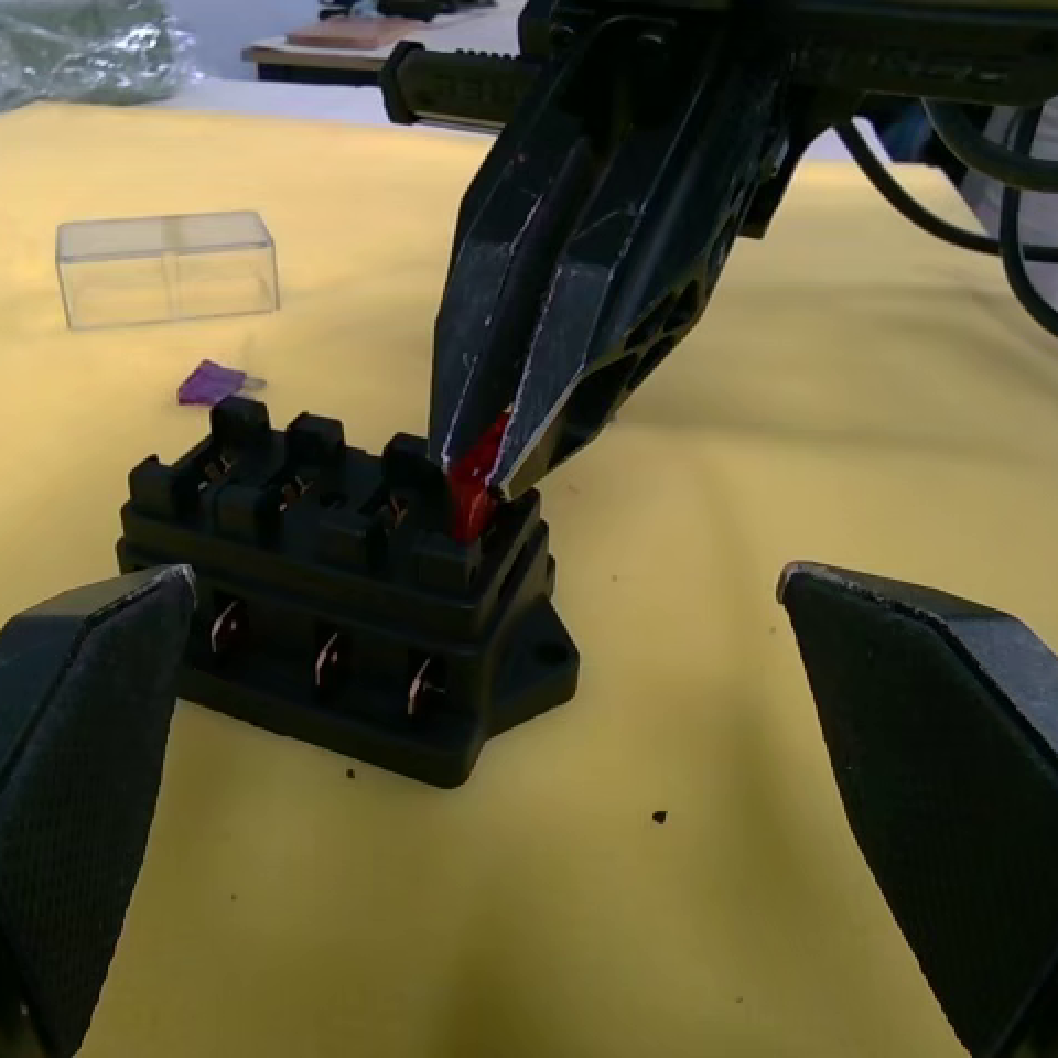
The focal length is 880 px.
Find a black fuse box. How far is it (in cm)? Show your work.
Pixel: (380, 640)
Opposite edges: (123, 510), (576, 662)
Apparent span = sqrt((576 - 123)^2 + (662 - 510)^2) = 478 px
True span ≈ 7.4 cm
Depth = focal length * true span / apparent span = 880 * 7.4 / 478 = 13.6 cm
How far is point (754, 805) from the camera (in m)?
0.12
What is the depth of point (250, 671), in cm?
13.6
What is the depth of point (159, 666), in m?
0.09
